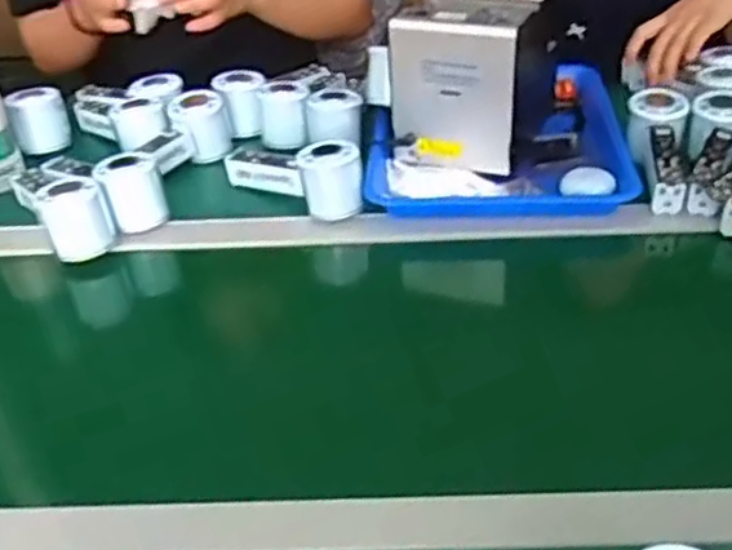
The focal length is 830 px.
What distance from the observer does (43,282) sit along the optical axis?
960 millimetres

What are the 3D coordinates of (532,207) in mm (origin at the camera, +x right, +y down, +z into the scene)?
(154, -61, 768)

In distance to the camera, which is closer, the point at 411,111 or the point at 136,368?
the point at 411,111

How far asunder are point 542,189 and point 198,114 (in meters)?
0.358

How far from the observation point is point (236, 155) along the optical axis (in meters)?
0.838

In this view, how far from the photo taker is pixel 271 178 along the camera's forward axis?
2.676 feet

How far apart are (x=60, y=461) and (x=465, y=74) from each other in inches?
26.99

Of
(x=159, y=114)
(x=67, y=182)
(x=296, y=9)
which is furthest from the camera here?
(x=296, y=9)

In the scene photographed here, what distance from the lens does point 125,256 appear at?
787 mm

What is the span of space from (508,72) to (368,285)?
0.388 m

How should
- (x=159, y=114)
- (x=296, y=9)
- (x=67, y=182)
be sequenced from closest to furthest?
(x=67, y=182) < (x=159, y=114) < (x=296, y=9)

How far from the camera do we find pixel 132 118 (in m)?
0.874

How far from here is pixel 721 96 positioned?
81.5 centimetres

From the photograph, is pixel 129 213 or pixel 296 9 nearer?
pixel 129 213

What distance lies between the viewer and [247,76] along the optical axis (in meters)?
0.919

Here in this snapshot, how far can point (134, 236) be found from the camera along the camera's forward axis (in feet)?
2.553

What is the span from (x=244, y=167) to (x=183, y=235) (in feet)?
0.308

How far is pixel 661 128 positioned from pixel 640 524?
0.436 meters

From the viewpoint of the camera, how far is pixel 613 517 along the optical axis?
0.496 metres

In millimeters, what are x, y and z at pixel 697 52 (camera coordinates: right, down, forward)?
(351, -234, 888)

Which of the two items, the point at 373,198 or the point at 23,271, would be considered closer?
the point at 373,198

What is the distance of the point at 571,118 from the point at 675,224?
0.719ft

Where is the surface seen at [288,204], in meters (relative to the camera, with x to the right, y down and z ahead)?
(-0.079, -0.071, 0.867)
